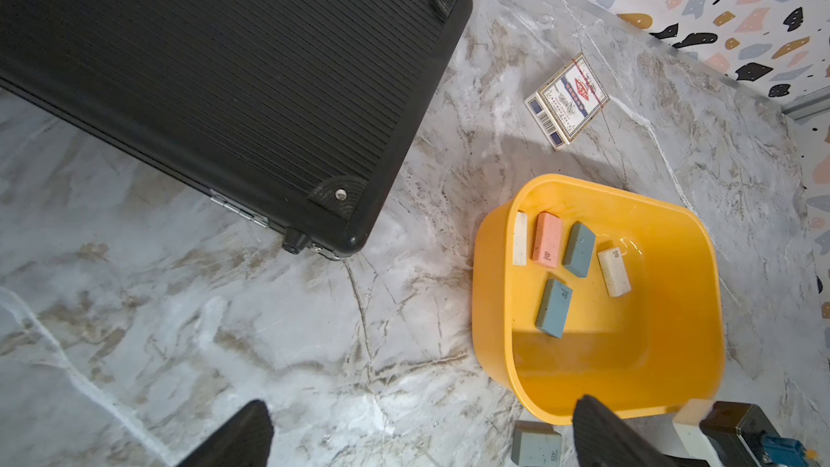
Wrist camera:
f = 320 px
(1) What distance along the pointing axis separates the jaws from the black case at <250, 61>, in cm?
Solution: Roughly 12.8 cm ahead of the tips.
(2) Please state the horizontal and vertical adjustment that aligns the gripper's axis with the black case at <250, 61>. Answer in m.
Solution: It's 0.092 m to the left and 0.088 m up in the gripper's frame.
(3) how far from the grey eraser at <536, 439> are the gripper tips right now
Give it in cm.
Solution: 22.3 cm.
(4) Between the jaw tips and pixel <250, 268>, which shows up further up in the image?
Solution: In the image, pixel <250, 268> appears further up.
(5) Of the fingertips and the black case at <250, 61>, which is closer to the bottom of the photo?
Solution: The fingertips are nearer the bottom of the photo than the black case at <250, 61>.
